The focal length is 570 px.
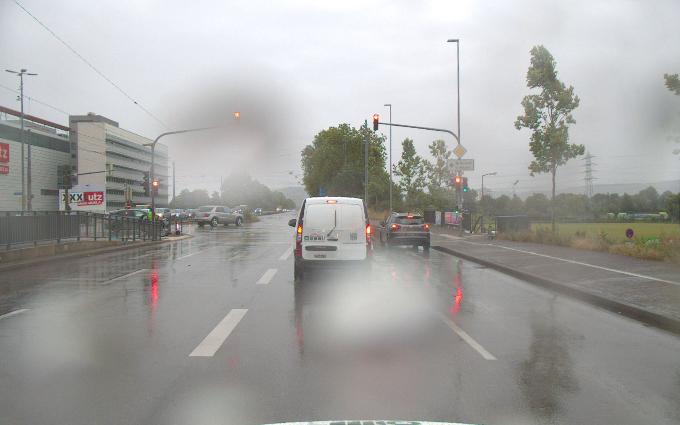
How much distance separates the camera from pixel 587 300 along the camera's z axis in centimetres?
1005

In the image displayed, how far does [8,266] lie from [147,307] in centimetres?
736

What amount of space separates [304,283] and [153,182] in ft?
71.8

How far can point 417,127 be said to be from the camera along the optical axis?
32094mm

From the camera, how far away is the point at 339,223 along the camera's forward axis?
1227cm

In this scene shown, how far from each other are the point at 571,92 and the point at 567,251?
35.8ft

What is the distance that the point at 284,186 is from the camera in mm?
12271

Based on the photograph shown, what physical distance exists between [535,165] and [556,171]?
0.91 m

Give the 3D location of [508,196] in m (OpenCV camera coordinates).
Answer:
(8.98, -0.66, 31.57)

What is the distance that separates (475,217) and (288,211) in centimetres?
2160

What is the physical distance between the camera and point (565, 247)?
20.2m

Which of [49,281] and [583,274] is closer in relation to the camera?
[583,274]

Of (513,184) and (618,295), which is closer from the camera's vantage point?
(618,295)

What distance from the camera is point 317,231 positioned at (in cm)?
1223

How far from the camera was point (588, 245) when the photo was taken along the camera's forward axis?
19455 millimetres

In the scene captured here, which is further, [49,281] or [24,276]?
[49,281]

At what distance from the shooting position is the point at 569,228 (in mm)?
20849

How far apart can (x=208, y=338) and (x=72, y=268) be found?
13.6 metres

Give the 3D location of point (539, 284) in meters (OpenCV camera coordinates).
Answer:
(4.20, 1.55, 12.40)

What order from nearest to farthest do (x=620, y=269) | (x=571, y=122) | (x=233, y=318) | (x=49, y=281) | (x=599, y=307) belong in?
(x=233, y=318)
(x=599, y=307)
(x=620, y=269)
(x=49, y=281)
(x=571, y=122)

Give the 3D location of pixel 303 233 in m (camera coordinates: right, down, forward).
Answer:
(-0.90, 0.49, 12.24)

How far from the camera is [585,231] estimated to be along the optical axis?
21304mm

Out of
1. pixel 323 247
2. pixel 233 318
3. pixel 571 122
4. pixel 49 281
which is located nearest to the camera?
pixel 233 318
